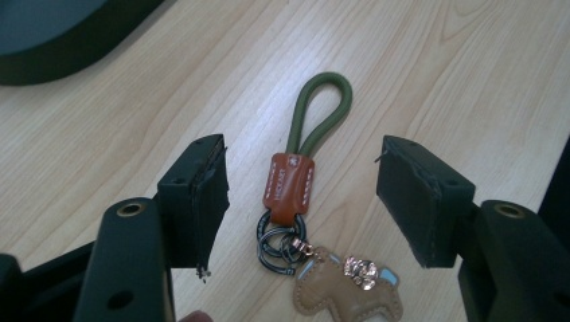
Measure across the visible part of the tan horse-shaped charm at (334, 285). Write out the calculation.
True span ≈ 5.6 cm
Endpoints: (298, 277), (400, 300)
Span in the image = √((400 - 298)² + (300 - 277)²) = 105 px
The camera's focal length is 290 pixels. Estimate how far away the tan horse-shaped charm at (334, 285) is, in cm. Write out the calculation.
Distance from the camera = focal length · true span / span in the image = 290 · 5.6 / 105 = 15.5 cm
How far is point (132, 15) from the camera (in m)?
0.20
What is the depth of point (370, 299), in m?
0.15
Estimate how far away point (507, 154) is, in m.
0.18
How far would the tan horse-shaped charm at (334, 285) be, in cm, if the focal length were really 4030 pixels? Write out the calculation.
Distance from the camera = focal length · true span / span in the image = 4030 · 5.6 / 105 = 214.9 cm
